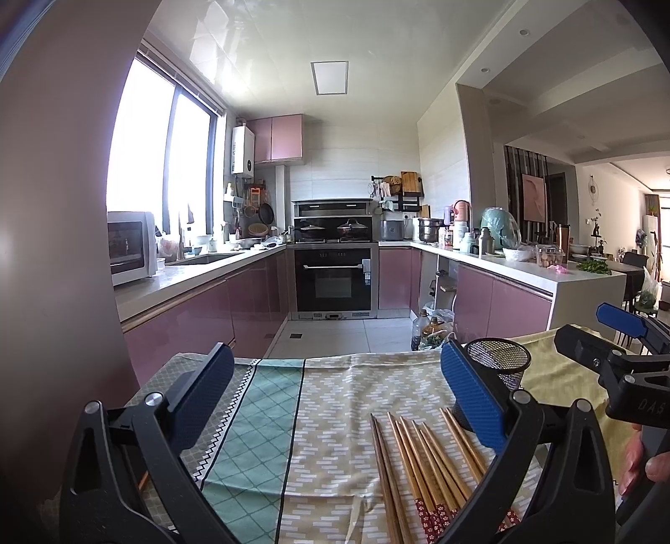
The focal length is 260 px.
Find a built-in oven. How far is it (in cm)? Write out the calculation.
Location: (336, 284)
Edge pixels: (333, 243), (335, 318)
Apparent size = √((335 - 333)² + (318 - 243)²) = 75 px
True size ≈ 77.5 cm
Distance from the camera = focal length × true size / apparent size = 260 × 77.5 / 75 = 268.7 cm
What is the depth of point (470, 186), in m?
1.747
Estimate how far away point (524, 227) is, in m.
3.054
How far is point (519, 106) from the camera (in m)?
1.864
